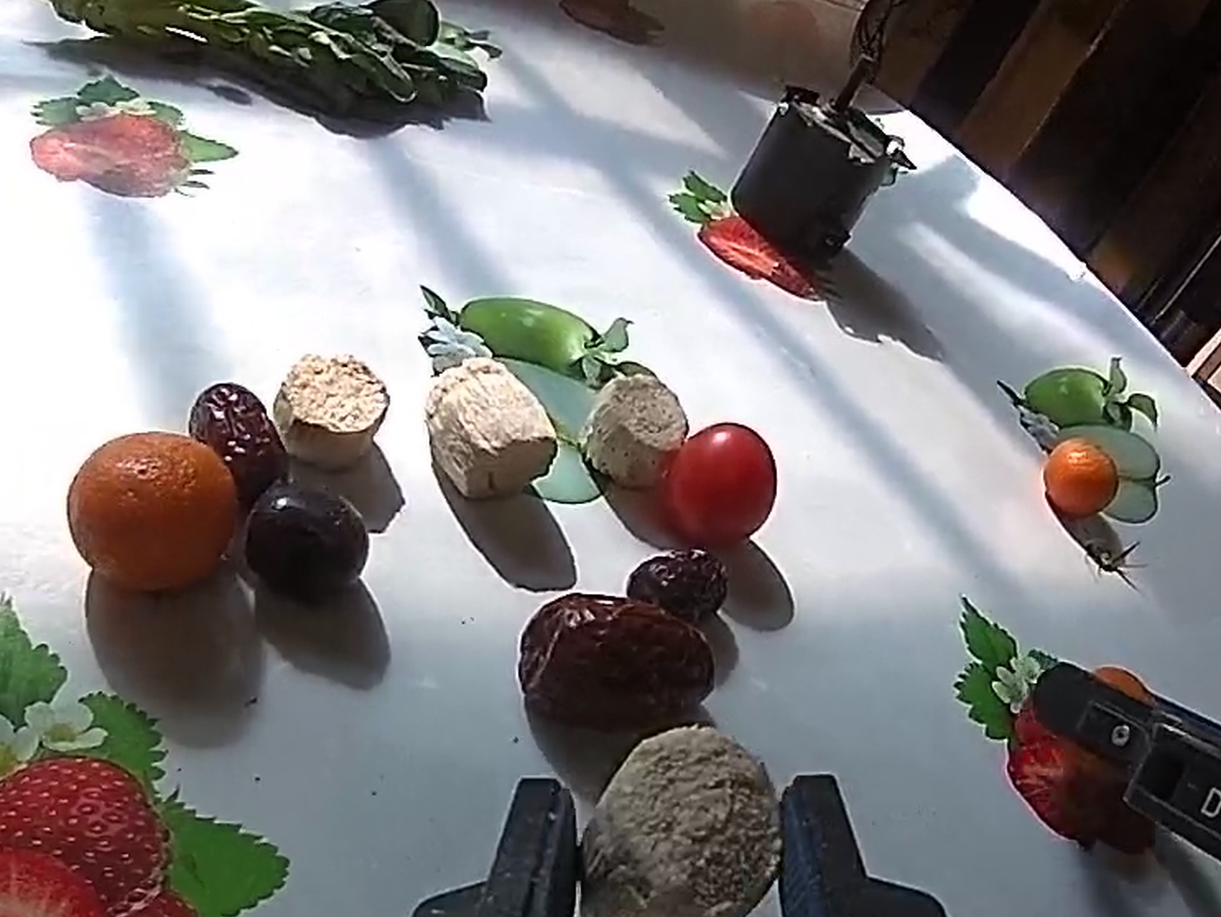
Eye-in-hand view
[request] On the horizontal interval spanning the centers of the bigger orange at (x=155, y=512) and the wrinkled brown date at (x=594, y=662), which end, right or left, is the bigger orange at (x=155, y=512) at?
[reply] Left.
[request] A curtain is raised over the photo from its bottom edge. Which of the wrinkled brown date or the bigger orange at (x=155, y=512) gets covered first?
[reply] The wrinkled brown date.
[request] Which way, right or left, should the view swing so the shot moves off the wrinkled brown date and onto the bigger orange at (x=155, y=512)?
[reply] Left.
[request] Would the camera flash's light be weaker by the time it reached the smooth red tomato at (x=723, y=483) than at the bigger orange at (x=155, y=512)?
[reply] Yes.
